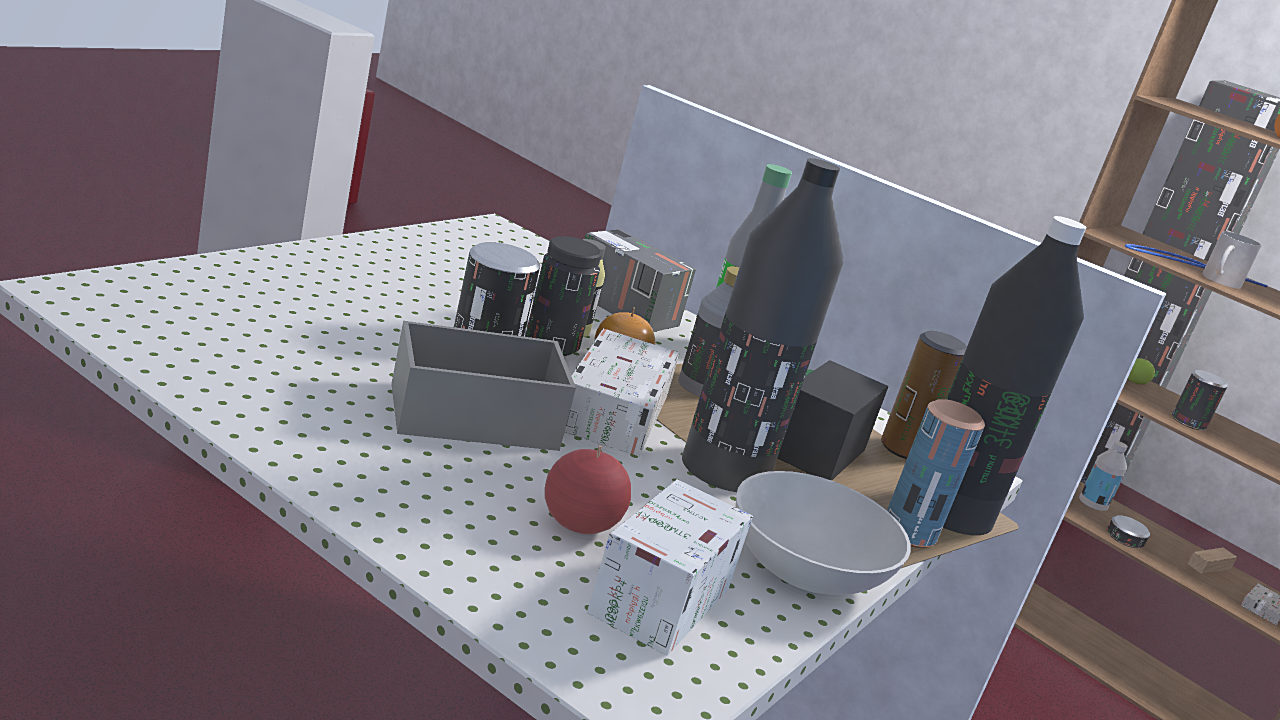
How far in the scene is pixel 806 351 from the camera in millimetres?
1090

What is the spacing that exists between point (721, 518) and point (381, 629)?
1.479 metres

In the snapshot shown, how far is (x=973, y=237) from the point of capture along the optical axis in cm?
162.0

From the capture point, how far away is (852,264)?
1.730m

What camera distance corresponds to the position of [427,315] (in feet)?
4.352

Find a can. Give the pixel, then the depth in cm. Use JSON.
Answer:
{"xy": [922, 388], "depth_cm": 126.4}

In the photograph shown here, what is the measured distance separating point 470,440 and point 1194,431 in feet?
6.438

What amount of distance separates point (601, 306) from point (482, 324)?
0.272 m

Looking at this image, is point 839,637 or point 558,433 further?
point 558,433

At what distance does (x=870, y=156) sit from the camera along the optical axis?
4.254m

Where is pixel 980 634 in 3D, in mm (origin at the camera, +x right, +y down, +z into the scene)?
(486, 392, 1724)

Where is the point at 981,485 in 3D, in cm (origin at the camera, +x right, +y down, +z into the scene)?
(32.6, 12.0, 115.2)

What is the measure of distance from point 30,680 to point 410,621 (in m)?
1.357

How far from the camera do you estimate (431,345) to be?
1.148 meters

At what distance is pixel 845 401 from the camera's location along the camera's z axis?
3.911ft

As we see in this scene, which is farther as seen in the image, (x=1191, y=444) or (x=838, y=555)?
(x=1191, y=444)

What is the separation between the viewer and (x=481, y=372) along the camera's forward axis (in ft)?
3.848

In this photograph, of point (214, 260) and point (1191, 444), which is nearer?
point (214, 260)
